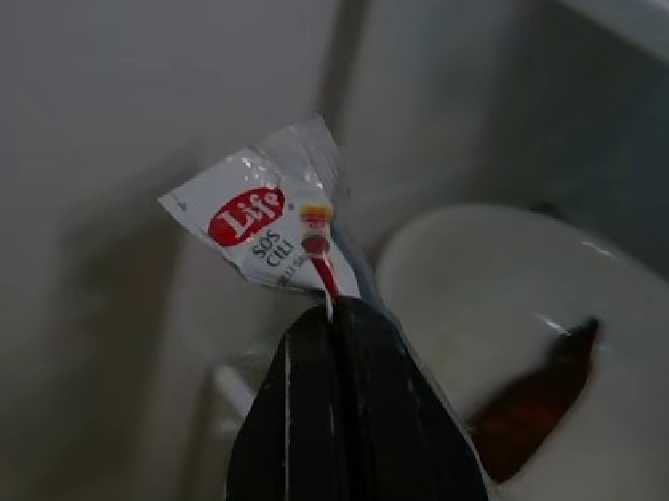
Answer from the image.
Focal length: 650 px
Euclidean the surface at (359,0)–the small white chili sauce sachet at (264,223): 14.2 cm
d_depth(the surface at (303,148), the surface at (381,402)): 5.3 cm
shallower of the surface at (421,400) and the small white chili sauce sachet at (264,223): The surface at (421,400)
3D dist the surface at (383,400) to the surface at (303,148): 6.8 cm
